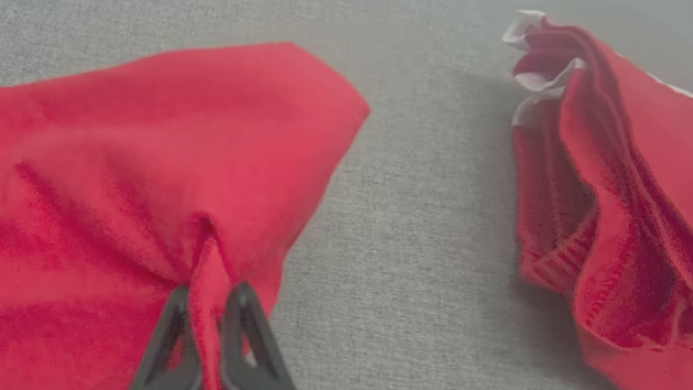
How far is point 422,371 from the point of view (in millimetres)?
192

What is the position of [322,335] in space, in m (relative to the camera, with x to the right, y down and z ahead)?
(-0.008, 0.048, 0.187)

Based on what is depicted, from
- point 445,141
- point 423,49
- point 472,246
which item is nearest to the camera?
point 472,246

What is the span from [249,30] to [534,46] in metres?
0.124

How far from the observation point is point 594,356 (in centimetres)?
18.4

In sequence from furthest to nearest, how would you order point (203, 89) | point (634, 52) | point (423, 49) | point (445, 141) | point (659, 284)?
point (634, 52)
point (423, 49)
point (445, 141)
point (659, 284)
point (203, 89)

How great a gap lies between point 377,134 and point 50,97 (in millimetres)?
141

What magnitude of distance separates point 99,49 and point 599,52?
0.641ft

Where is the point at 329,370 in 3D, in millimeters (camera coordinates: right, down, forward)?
(-5, 58, 181)

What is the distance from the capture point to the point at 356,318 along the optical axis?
19.5cm

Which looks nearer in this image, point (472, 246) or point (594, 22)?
point (472, 246)

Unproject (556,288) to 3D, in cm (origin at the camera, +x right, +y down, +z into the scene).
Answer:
(6.9, 3.2, 20.5)

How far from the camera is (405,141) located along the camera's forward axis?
255 mm

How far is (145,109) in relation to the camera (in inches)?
5.80

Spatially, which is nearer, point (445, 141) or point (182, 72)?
point (182, 72)

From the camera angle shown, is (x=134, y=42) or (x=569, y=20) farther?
(x=569, y=20)

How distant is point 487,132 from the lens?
0.905 feet

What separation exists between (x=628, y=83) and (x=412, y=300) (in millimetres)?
104

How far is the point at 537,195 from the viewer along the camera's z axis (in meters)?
0.246

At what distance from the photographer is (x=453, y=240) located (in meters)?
0.230

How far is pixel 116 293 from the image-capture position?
124 millimetres

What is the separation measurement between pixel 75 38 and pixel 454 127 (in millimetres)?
176

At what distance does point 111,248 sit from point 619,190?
0.160 m
